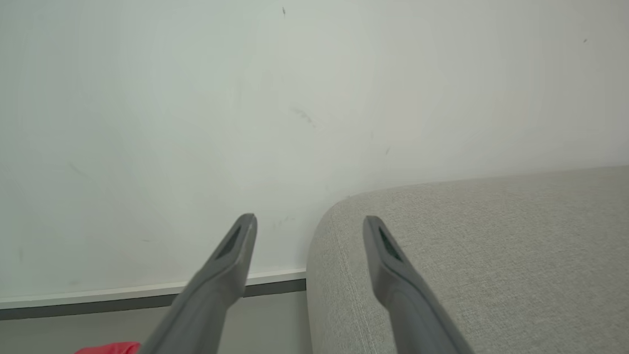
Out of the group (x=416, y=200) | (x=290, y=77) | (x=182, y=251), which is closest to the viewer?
(x=416, y=200)

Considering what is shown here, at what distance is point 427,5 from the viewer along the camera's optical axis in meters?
0.459

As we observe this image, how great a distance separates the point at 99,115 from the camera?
0.462 meters

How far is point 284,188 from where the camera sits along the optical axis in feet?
1.840

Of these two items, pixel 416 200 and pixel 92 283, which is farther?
pixel 92 283

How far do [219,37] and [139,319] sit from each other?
64.2cm

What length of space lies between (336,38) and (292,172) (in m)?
0.245

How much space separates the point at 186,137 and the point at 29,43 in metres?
0.260

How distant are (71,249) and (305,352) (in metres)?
0.552

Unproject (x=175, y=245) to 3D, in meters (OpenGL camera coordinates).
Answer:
(-0.311, -0.153, -0.583)

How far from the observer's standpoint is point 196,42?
441 millimetres

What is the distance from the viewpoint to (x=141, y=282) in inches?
24.02

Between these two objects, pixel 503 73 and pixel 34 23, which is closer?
pixel 34 23

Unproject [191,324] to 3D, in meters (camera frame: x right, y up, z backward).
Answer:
(-0.031, -0.036, -0.062)

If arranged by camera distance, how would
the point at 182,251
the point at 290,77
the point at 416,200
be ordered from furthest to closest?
1. the point at 182,251
2. the point at 290,77
3. the point at 416,200

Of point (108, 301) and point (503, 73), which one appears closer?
point (503, 73)

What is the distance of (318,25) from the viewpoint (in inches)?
17.86

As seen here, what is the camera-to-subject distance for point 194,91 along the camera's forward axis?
469mm

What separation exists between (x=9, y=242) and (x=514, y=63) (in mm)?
1072

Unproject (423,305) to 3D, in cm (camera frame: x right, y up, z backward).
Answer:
(2.8, -3.3, -6.7)

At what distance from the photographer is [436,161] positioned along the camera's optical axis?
1.890 feet

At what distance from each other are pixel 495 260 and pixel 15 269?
90.8 cm

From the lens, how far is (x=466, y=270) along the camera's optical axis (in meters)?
0.245
